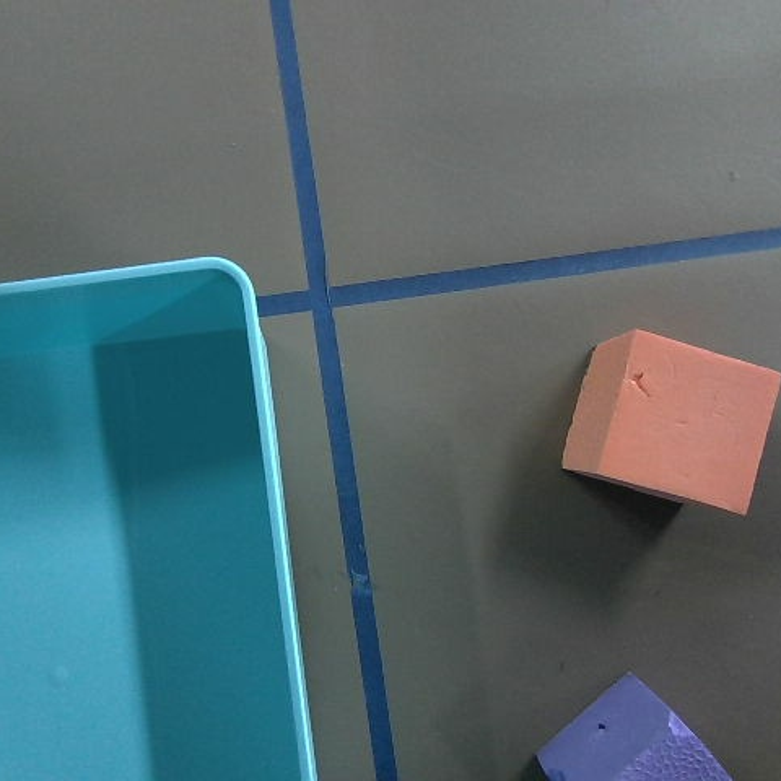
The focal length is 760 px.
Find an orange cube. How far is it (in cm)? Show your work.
Position in the image: (671, 423)
Opposite edges: (581, 393), (762, 445)
Apparent size = sqrt((762 - 581)**2 + (445 - 393)**2) = 188 px
Real size ~ 7.8 cm
Distance = focal length * real size / apparent size = 760 * 7.8 / 188 = 31.5 cm
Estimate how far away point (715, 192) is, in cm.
36.9
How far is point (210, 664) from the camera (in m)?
0.354
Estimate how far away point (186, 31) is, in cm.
36.5
